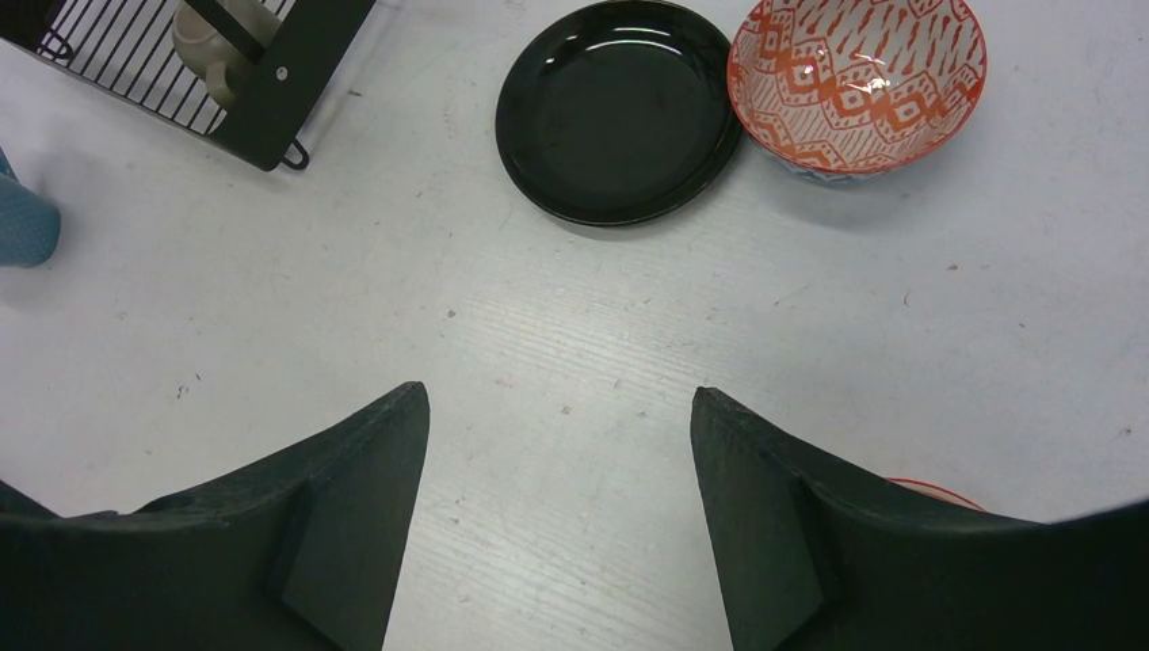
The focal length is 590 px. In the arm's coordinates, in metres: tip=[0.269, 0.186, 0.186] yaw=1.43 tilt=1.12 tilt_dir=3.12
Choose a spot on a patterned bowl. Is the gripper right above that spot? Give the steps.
Patterned bowl: at (855, 73)
Spot straight below the gripper: (640, 432)
Error right in the picture ≈ 0.128 m
Error up in the picture ≈ 0.195 m
Picture right, in the arm's axes = (cos(yaw), sin(yaw)) = (cos(1.43), sin(1.43)) = (0.140, 0.990)
Picture up, in the arm's axes = (-sin(yaw), cos(yaw)) = (-0.990, 0.140)
Move = error right × picture right + error up × picture up = 0.128 × (0.140, 0.990) + 0.195 × (-0.990, 0.140) = (-0.175, 0.154) m
Target = tip + move = (0.269, 0.186) + (-0.175, 0.154) = (0.094, 0.340) m
Distance to move = √((-0.175)² + 0.154²) = 0.233 m
Lined up (within 0.02 m)? 0.233 ≥ 0.02, so no
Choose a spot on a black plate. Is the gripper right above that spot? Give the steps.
Black plate: at (615, 122)
Spot straight below the gripper: (640, 432)
Error right in the picture ≈ -0.009 m
Error up in the picture ≈ 0.187 m
Picture right, in the arm's axes = (cos(yaw), sin(yaw)) = (cos(1.43), sin(1.43)) = (0.140, 0.990)
Picture up, in the arm's axes = (-sin(yaw), cos(yaw)) = (-0.990, 0.140)
Move = error right × picture right + error up × picture up = -0.009 × (0.140, 0.990) + 0.187 × (-0.990, 0.140) = (-0.186, 0.017) m
Target = tip + move = (0.269, 0.186) + (-0.186, 0.017) = (0.083, 0.203) m
Distance to move = √((-0.186)² + 0.017²) = 0.187 m
Lined up (within 0.02 m)? 0.187 ≥ 0.02, so no
